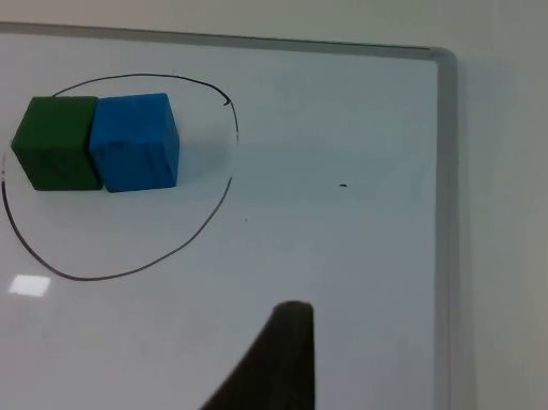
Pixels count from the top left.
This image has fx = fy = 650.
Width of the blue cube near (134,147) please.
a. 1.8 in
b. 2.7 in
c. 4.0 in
b. 2.7 in
